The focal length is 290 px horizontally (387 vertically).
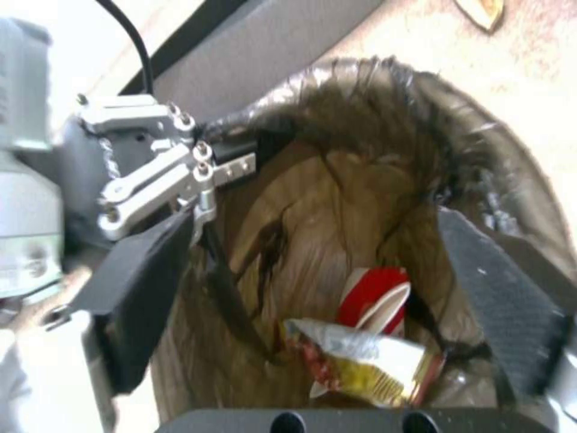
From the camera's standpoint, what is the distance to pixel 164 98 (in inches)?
29.40

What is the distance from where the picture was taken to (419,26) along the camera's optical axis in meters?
0.76

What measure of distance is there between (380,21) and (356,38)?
75 mm

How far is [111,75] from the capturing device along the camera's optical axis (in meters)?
0.65

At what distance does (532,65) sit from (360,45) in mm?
395

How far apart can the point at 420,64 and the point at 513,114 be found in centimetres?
22.3

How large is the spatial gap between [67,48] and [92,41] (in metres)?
0.05

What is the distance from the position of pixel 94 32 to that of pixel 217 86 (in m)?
0.28

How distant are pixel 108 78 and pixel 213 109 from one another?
9.79 inches

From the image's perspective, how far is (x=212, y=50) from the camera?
28.31 inches

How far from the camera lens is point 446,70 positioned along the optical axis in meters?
0.67

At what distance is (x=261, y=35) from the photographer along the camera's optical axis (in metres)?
0.74

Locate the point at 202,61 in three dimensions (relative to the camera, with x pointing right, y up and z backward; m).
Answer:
(-0.215, 0.288, -0.727)

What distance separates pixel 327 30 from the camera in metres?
0.81

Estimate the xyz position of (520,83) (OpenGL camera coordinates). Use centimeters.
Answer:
(46.7, 20.0, -58.5)

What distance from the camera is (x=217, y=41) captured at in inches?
27.97

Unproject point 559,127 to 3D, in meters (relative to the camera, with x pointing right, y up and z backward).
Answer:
(0.475, 0.117, -0.511)

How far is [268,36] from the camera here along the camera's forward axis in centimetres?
74.6
